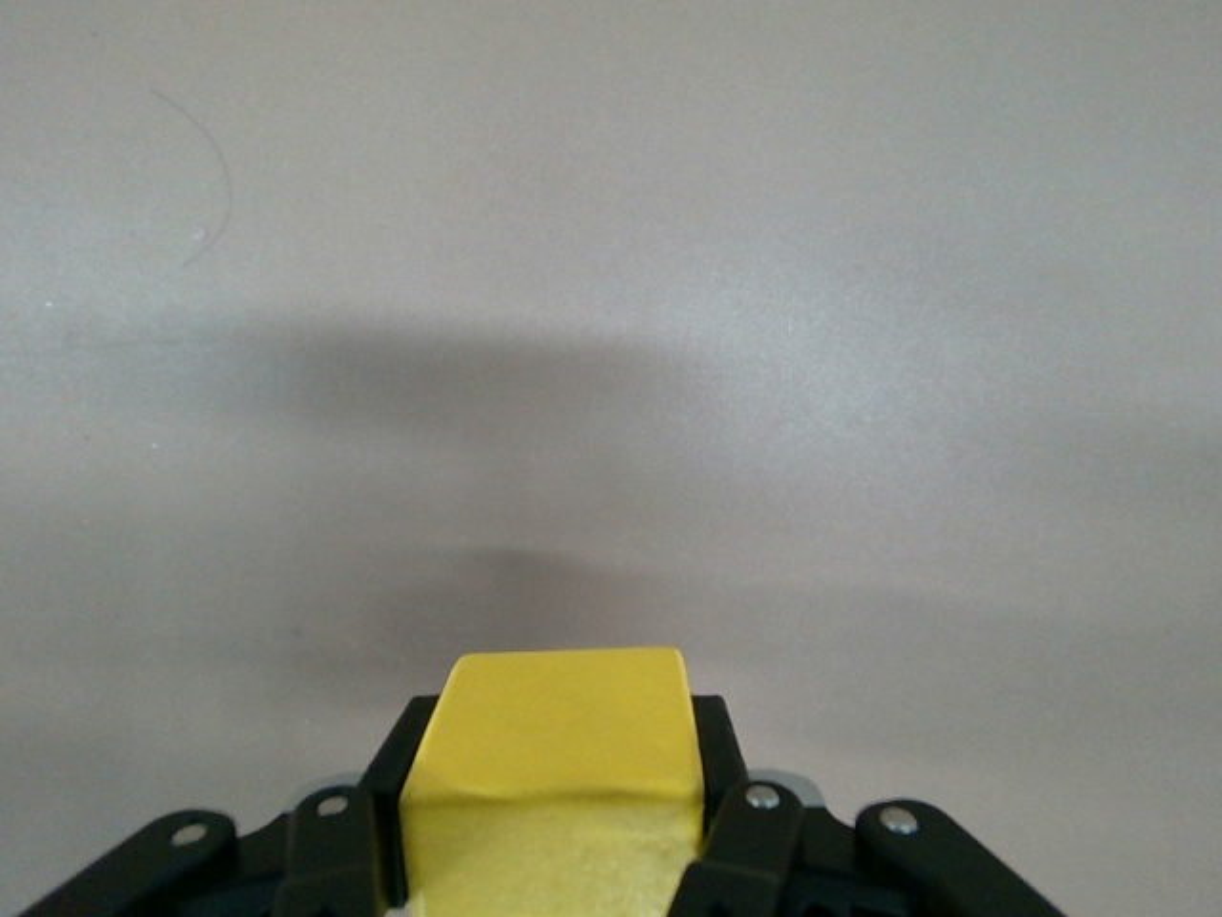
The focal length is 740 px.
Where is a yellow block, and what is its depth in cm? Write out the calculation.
Location: (558, 774)
Edge pixels: (405, 782), (703, 782)
Size in the image = 703 - 405 = 298 px
Real size: about 4.8 cm
Distance = focal length * real size / size in the image = 740 * 4.8 / 298 = 11.9 cm
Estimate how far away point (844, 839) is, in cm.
11.1
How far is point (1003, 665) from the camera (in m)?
0.26
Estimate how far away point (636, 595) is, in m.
0.26
